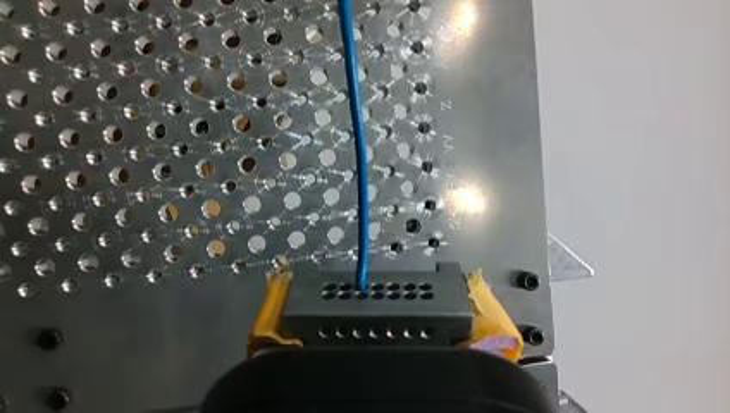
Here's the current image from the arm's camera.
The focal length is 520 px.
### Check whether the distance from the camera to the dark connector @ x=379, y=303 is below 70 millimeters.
Nope

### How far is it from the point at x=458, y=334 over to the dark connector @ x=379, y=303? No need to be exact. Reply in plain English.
distance from the point at x=458, y=334 to the dark connector @ x=379, y=303 is roughly 18 millimeters

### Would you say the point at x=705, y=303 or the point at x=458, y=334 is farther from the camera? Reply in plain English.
Between the point at x=705, y=303 and the point at x=458, y=334, the greater distance from the camera belongs to the point at x=705, y=303.

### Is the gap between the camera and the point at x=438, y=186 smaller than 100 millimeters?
Nope

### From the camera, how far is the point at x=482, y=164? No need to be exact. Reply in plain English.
The camera is separated from the point at x=482, y=164 by 270 millimeters.

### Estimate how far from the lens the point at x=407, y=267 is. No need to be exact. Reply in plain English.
The point at x=407, y=267 has a depth from the camera of 270 millimeters.

